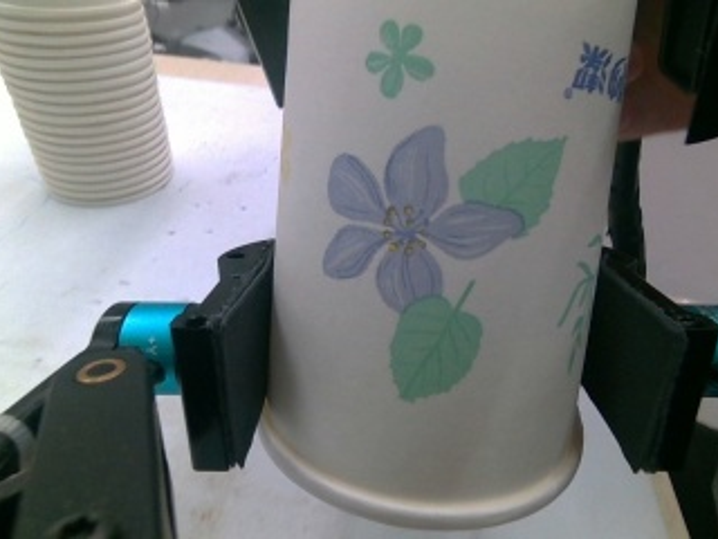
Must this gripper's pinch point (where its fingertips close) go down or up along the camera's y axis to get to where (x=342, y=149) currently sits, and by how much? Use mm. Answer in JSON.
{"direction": "up", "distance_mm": 25}

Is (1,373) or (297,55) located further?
(1,373)

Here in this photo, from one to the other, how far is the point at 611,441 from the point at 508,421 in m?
0.13

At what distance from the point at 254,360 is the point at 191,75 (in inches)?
17.47

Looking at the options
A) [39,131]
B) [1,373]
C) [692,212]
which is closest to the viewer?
[1,373]

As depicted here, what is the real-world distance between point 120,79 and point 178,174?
7.3cm

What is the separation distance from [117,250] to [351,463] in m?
0.21

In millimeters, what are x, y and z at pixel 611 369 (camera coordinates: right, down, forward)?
(45, 18, 84)

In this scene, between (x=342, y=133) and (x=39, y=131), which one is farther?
(x=39, y=131)

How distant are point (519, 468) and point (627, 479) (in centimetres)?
11.9

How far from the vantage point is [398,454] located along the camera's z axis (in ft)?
0.25

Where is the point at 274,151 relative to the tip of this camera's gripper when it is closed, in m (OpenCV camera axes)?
(-0.073, -0.090, 0.231)

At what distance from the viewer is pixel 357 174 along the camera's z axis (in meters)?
0.07

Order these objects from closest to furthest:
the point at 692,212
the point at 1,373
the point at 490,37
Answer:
the point at 490,37 < the point at 1,373 < the point at 692,212

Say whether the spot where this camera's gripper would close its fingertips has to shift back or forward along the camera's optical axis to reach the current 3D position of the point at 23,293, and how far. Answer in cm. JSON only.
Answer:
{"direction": "forward", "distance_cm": 10.9}

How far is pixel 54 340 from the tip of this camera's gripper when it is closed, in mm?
166

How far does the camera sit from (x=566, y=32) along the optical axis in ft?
0.20

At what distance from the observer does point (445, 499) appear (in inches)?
2.96

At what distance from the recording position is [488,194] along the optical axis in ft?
0.22

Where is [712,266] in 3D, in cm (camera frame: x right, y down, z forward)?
(85.7, -0.8, 114.1)

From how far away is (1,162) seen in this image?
12.24 inches

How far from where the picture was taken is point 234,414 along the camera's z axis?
0.08 m

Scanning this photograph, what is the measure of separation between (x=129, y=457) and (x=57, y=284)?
20.9 cm

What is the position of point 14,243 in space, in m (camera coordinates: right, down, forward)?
(-0.173, -0.013, 0.250)

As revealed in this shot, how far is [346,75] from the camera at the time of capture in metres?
0.07

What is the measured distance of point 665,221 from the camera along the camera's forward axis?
126.6 centimetres
